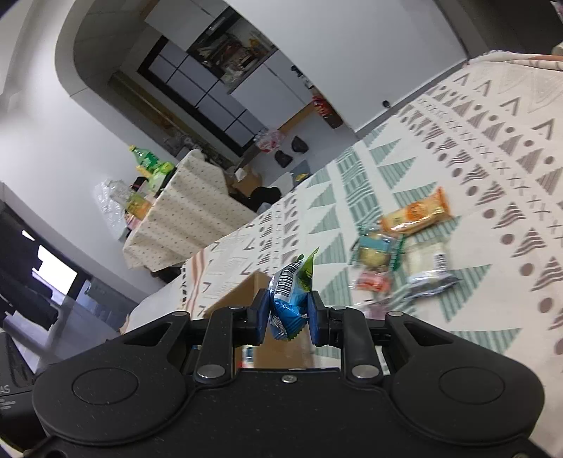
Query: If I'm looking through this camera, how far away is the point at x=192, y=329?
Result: 3.4 inches
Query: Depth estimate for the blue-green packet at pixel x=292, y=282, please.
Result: 5.3 inches
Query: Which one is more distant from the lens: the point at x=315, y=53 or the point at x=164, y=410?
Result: the point at x=315, y=53
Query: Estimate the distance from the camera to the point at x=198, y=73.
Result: 104.4 inches
